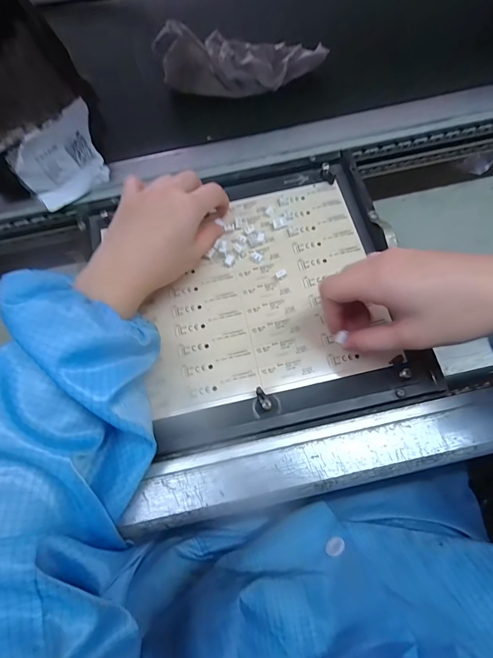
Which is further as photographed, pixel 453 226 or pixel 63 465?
pixel 453 226

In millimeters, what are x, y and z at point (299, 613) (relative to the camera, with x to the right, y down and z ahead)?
(42, 228, 277)

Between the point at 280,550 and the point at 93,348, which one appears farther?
the point at 280,550

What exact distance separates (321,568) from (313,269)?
0.931ft

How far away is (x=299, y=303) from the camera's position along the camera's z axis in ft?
1.080

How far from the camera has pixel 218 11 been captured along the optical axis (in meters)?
0.514

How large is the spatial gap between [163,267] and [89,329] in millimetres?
80

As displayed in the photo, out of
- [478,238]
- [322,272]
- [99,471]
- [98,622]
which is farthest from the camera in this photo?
[478,238]

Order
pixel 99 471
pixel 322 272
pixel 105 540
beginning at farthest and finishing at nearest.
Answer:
pixel 322 272, pixel 99 471, pixel 105 540

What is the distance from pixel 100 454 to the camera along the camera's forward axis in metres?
0.271

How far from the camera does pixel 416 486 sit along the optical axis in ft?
1.534

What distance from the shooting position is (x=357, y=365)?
30.7 cm

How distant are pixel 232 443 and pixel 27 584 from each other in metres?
0.153

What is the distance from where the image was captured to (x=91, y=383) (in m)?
0.228

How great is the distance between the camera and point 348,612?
0.906 feet

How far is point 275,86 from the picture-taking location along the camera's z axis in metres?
0.398

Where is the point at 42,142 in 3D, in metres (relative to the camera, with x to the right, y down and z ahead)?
(-0.200, -0.183, 0.338)

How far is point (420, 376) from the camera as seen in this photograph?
0.299m

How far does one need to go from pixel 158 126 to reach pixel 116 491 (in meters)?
0.509

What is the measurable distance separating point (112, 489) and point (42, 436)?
0.074 meters

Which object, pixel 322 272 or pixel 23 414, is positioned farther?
pixel 322 272

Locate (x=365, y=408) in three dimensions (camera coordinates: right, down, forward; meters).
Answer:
(0.100, 0.067, 0.289)

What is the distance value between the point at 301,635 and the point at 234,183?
1.352 ft
